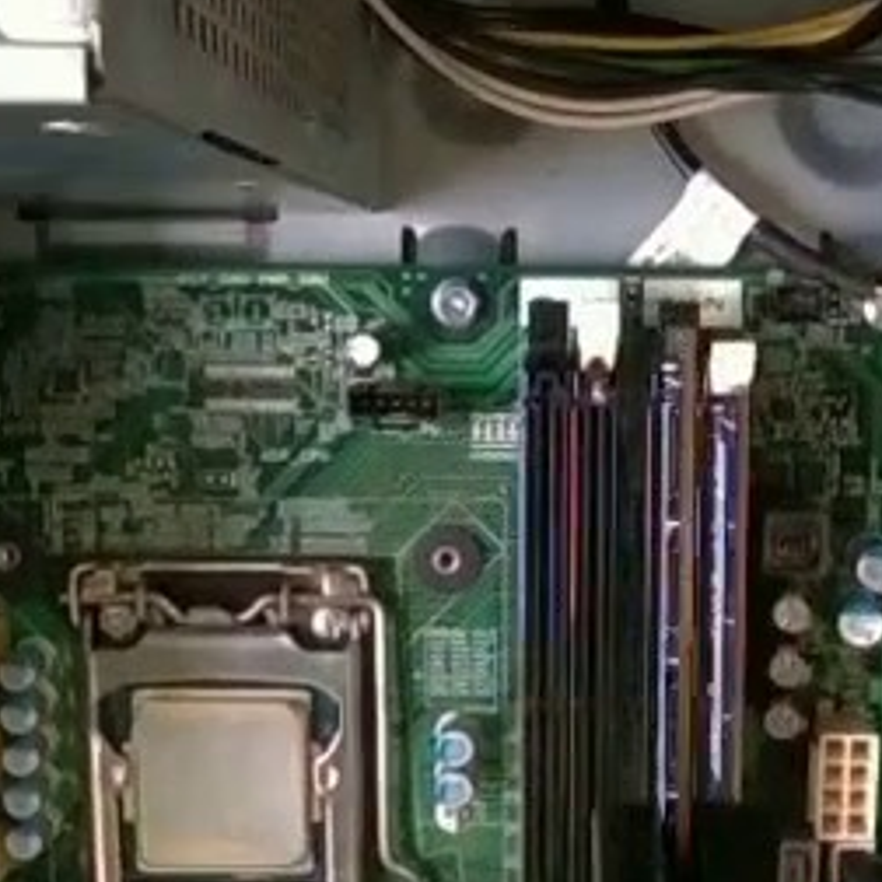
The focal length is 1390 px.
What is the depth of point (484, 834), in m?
0.241
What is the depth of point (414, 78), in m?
0.235
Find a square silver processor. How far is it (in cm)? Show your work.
Position in the image: (222, 750)
Edge pixels: (222, 687), (222, 873)
Size in the image = 873 - 687 = 186 px
Physical size: about 3.3 cm
Depth = focal length * physical size / size in the image = 1390 * 3.3 / 186 = 24.7 cm
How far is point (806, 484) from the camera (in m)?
0.236
